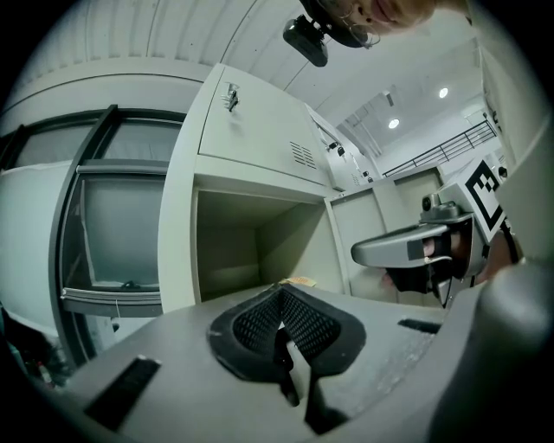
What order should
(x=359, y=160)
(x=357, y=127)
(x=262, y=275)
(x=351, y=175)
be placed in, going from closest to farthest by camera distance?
(x=351, y=175) < (x=262, y=275) < (x=359, y=160) < (x=357, y=127)

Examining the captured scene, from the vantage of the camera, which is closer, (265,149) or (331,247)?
(265,149)

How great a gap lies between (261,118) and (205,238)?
44.3 cm

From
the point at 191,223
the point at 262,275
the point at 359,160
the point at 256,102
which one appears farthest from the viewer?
the point at 359,160

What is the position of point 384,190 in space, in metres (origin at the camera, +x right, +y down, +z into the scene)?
(0.201, -0.056, 0.203)

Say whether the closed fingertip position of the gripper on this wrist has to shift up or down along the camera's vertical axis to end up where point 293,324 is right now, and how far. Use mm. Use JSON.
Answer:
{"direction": "down", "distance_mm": 28}

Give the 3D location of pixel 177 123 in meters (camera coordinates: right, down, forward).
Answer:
(-0.941, -0.912, 0.867)

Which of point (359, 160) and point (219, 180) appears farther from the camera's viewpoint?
point (359, 160)

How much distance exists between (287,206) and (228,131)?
0.241 m

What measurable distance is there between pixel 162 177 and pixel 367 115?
17.036 ft

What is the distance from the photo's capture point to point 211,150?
14.9 cm

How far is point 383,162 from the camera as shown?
14.160ft

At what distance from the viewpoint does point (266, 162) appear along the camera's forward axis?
0.655 feet

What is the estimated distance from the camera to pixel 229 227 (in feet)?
1.647

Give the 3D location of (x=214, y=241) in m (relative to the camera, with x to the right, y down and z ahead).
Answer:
(-0.251, 0.084, 0.482)

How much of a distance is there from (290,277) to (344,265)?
0.660 feet

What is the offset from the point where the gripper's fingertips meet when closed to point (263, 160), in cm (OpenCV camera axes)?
(-3.1, -15.0, 8.7)

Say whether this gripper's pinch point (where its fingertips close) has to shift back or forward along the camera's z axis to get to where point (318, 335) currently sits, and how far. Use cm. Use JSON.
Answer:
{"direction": "back", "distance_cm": 4.6}

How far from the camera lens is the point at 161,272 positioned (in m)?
0.085

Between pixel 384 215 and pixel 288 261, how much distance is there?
0.288 meters

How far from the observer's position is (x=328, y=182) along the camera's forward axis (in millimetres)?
299

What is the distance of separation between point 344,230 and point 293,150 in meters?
0.201

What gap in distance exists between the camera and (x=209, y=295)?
15.16 inches

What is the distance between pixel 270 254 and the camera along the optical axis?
48.1cm

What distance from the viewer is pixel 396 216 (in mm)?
188

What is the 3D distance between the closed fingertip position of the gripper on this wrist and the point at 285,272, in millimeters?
320

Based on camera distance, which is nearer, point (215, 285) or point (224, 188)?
point (224, 188)
